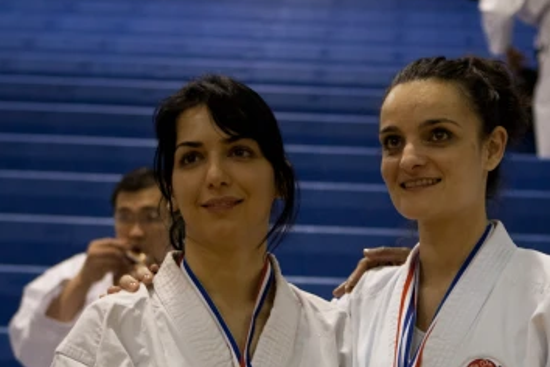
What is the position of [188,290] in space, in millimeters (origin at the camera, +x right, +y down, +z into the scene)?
(-138, 172, 2055)

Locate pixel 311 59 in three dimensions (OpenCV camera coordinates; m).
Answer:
(0.23, -0.78, 8.08)

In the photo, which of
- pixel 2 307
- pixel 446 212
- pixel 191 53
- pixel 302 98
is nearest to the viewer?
pixel 446 212

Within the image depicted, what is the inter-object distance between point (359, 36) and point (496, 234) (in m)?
6.72

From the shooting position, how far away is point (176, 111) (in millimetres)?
2106

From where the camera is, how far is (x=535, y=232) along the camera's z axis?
495 centimetres

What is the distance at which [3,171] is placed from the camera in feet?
18.4

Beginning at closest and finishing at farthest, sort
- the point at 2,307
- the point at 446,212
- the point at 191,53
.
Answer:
the point at 446,212 < the point at 2,307 < the point at 191,53

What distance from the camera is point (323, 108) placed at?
6606 mm

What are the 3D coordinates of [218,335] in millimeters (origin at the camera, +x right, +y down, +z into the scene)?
(-90, 240, 2013)

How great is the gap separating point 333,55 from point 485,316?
6.37 m

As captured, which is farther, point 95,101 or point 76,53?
point 76,53

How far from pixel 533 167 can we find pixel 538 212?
55cm

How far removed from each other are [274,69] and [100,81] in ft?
3.48

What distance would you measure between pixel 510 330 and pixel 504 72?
0.50 meters

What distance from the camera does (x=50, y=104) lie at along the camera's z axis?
6768mm

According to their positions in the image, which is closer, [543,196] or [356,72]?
[543,196]

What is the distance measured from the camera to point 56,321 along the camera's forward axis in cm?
334

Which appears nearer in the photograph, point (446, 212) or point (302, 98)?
point (446, 212)

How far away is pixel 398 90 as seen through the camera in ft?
6.78

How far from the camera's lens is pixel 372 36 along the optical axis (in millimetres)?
8683

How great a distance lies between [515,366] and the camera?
1880 mm

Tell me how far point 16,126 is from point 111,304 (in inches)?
176
